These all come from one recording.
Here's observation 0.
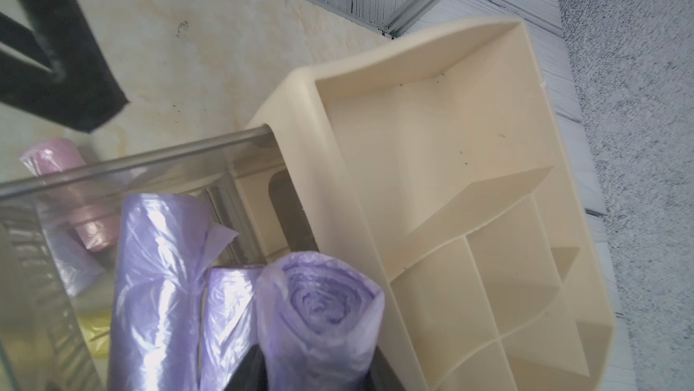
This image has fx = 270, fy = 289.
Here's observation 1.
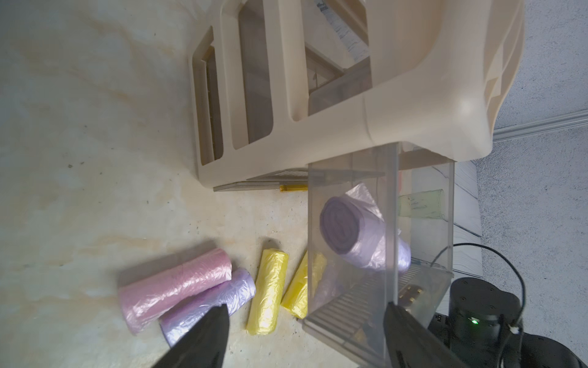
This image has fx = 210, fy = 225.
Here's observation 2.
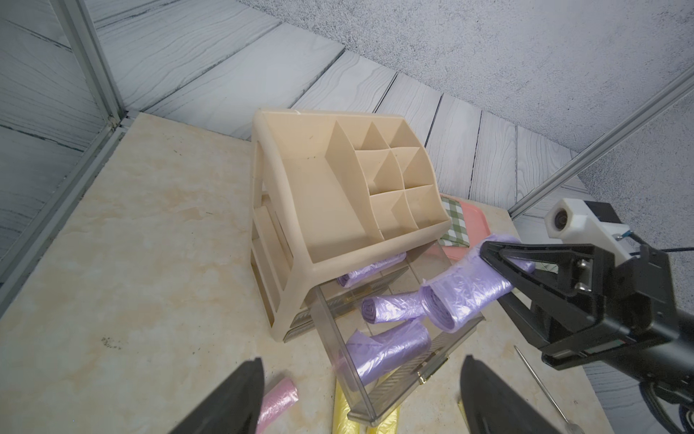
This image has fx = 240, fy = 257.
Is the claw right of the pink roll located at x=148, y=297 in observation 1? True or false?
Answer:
true
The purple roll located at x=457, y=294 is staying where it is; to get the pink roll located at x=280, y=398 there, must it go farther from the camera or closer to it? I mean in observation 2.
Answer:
closer
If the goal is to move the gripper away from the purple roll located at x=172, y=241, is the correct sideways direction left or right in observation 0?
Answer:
right
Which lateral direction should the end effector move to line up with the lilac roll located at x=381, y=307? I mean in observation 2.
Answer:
right
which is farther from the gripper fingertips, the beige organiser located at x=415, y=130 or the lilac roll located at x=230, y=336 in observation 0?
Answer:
the beige organiser
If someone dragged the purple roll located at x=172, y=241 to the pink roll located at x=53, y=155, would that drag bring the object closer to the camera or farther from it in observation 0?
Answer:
farther
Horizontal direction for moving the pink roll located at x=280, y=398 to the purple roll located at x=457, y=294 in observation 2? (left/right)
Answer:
right
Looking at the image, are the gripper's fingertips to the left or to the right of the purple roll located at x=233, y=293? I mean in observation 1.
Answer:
right
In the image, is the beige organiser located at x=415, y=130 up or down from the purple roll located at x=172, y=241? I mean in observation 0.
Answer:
up
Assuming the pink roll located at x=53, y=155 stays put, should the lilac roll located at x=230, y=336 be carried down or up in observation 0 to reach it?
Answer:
up
